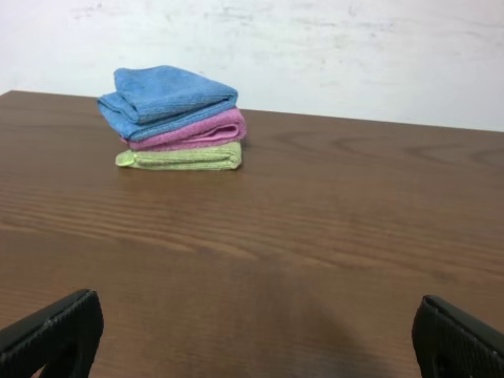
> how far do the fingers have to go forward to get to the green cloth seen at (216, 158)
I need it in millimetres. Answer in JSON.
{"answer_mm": 335}
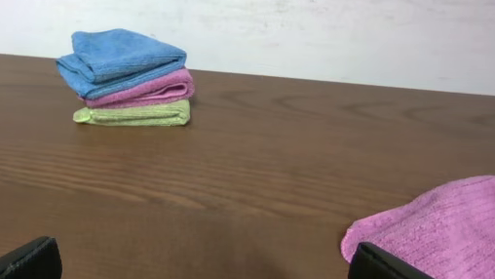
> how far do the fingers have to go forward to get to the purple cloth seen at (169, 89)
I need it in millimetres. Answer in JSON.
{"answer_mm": 366}
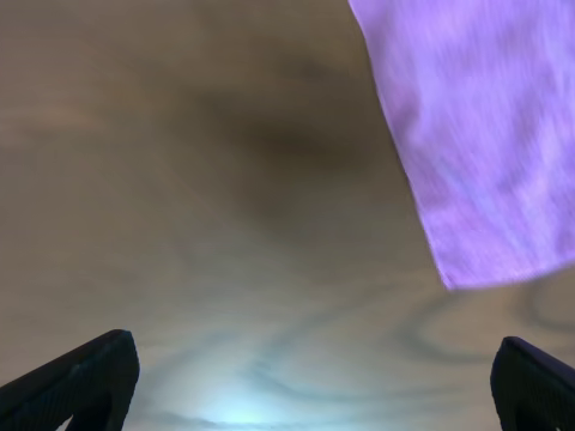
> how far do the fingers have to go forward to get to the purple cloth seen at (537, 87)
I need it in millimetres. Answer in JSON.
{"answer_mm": 262}
